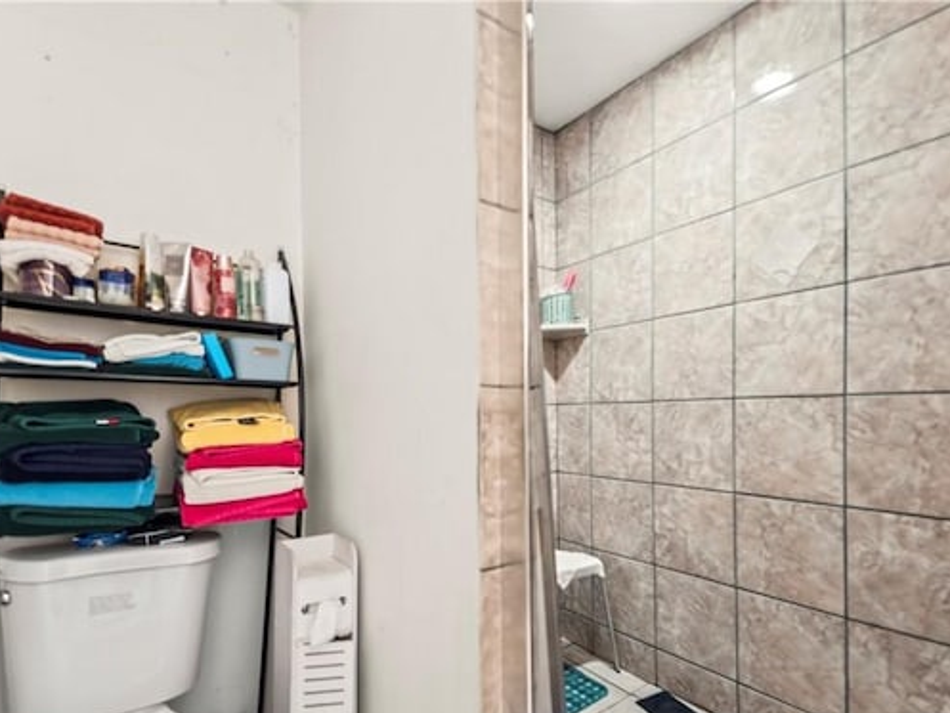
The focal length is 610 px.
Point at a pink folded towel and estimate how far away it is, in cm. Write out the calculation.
Pixel: (241, 509)
Edge pixels: (182, 515), (306, 503)
Apparent size = √((306 − 182)² + (515 − 503)²) = 125 px
Real size ≈ 26.1 cm
Depth = focal length × real size ÷ apparent size = 610 × 26.1 ÷ 125 = 127.4 cm
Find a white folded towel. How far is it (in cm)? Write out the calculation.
Pixel: (237, 484)
Edge pixels: (182, 488), (302, 478)
Apparent size = √((302 − 182)² + (488 − 478)²) = 120 px
Real size ≈ 25.0 cm
Depth = focal length × real size ÷ apparent size = 610 × 25.0 ÷ 120 = 127.1 cm
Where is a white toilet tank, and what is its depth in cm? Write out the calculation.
Pixel: (100, 627)
Edge pixels: (6, 671), (218, 553)
Apparent size = √((218 − 6)² + (671 − 553)²) = 243 px
Real size ≈ 48.1 cm
Depth = focal length × real size ÷ apparent size = 610 × 48.1 ÷ 243 = 120.7 cm
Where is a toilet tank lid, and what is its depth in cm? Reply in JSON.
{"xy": [102, 559], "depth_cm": 120.1}
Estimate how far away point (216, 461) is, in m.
1.253
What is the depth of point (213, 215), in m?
1.496
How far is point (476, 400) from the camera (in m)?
0.966
